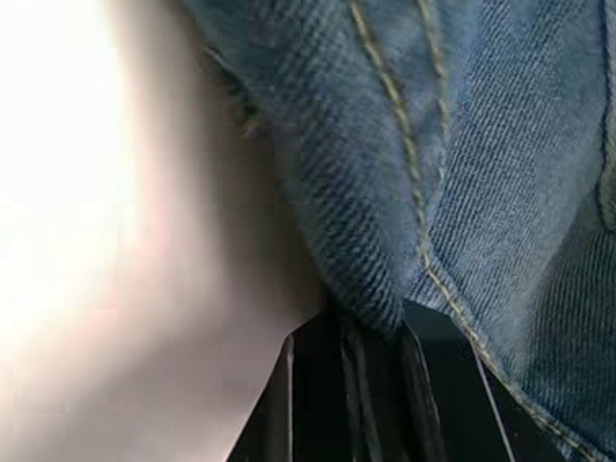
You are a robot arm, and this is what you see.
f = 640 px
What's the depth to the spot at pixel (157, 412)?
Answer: 85 mm
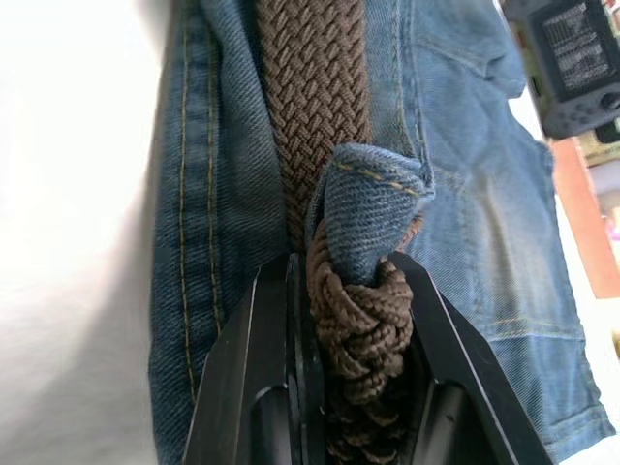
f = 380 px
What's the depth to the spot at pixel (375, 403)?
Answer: 59 mm
